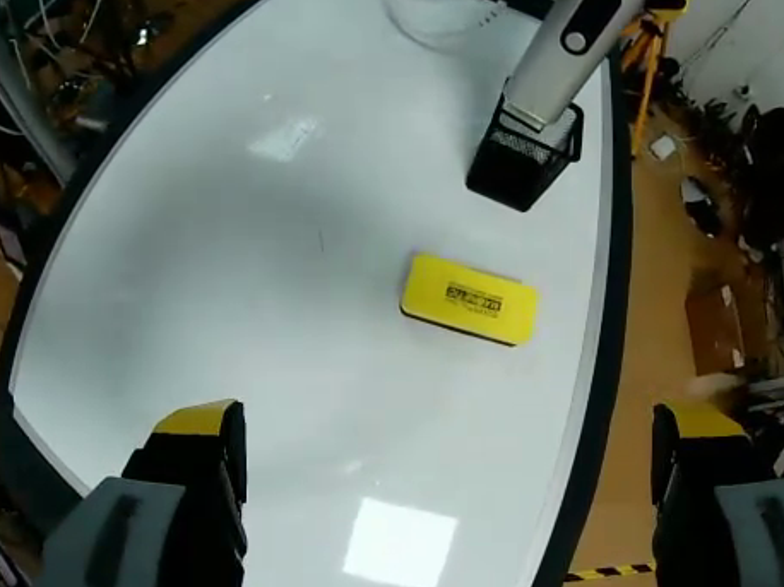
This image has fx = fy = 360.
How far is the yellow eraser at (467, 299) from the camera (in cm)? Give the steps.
True size ≈ 10.7 cm
Edges: (408, 281), (534, 320)
Apparent size = sqrt((534 - 408)^2 + (320 - 281)^2) = 132 px
Depth = focal length * true size / apparent size = 360 * 10.7 / 132 = 29.2 cm
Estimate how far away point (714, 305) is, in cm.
117.7
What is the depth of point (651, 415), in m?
1.142
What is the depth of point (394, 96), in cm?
38.8
